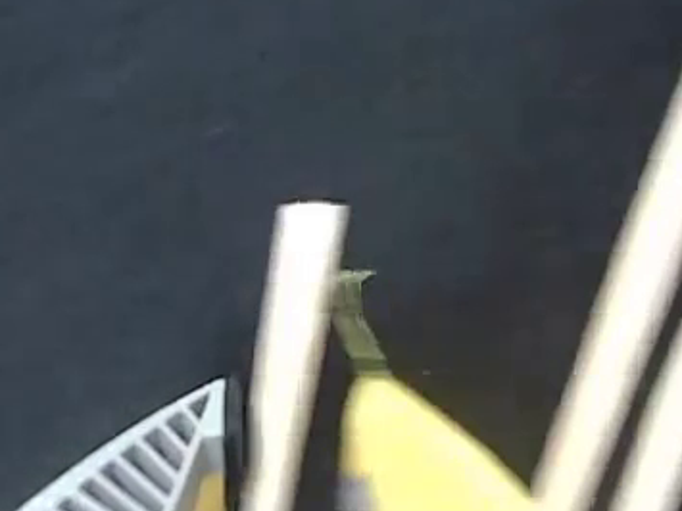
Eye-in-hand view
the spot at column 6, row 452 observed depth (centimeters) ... 11.9
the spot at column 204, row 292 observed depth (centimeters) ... 11.7
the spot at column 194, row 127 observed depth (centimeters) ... 11.2
